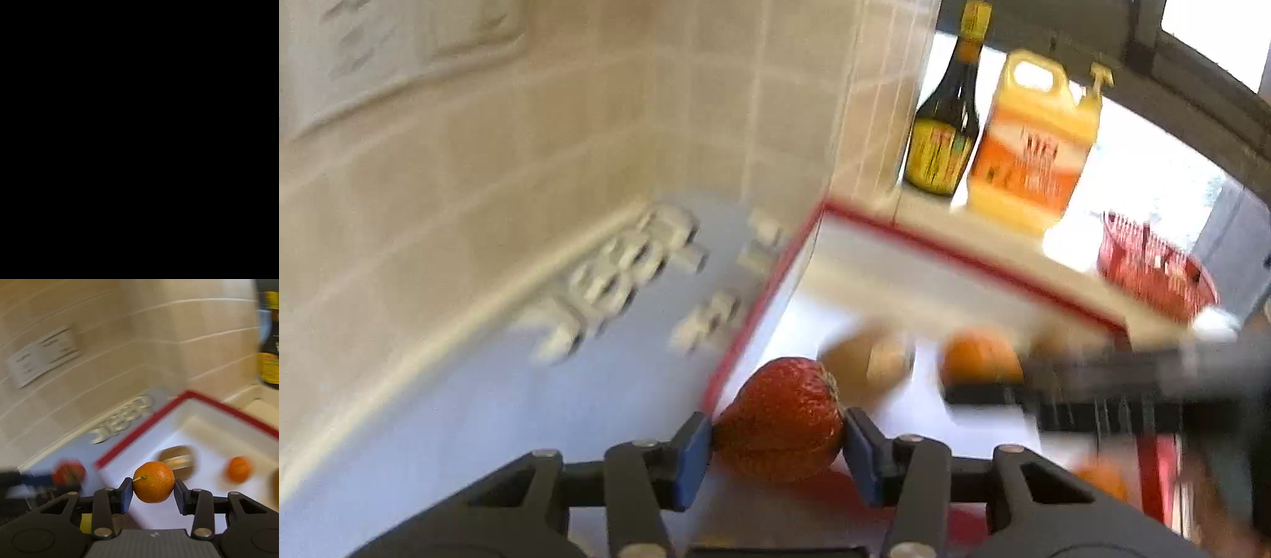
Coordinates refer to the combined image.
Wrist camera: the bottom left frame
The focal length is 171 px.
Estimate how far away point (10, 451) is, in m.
0.340
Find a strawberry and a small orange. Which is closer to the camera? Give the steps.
Strawberry: pixel (69, 472), depth ≈ 16.3 cm
Small orange: pixel (153, 481), depth ≈ 12.0 cm
Depths: 12.0 < 16.3
Answer: small orange
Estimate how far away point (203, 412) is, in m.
0.323
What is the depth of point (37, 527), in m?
0.049
